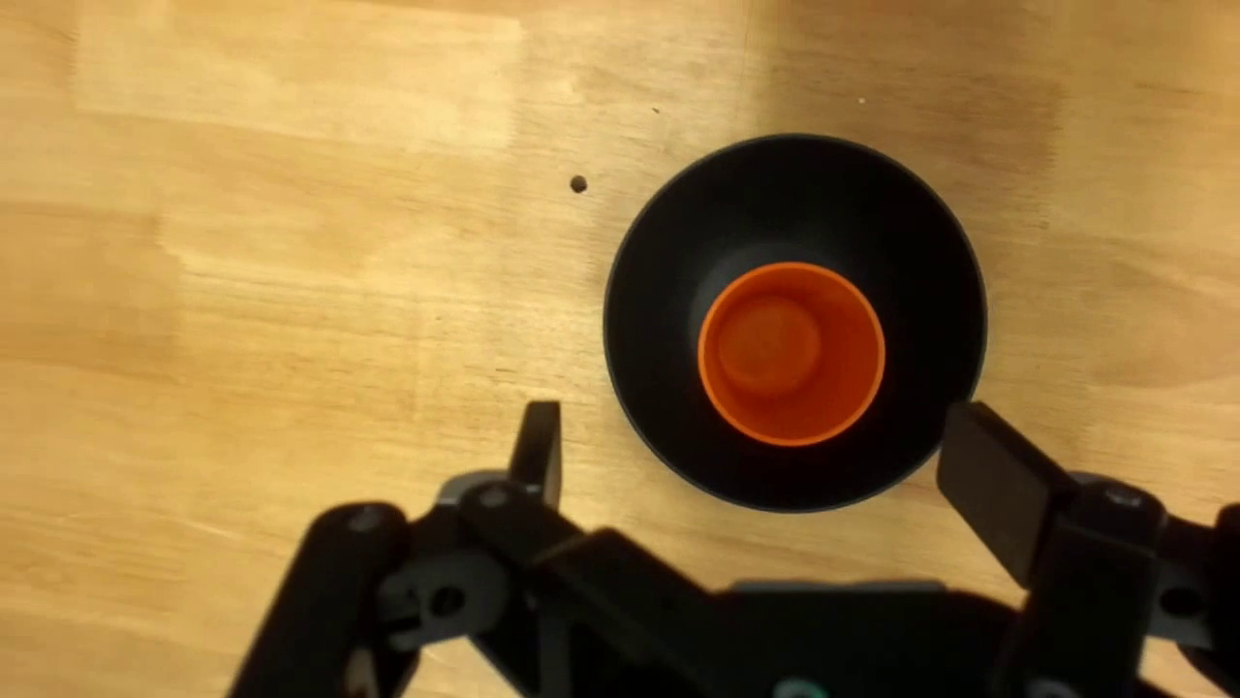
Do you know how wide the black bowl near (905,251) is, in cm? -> 17
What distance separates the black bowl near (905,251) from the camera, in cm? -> 36
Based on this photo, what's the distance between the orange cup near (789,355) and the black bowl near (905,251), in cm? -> 8
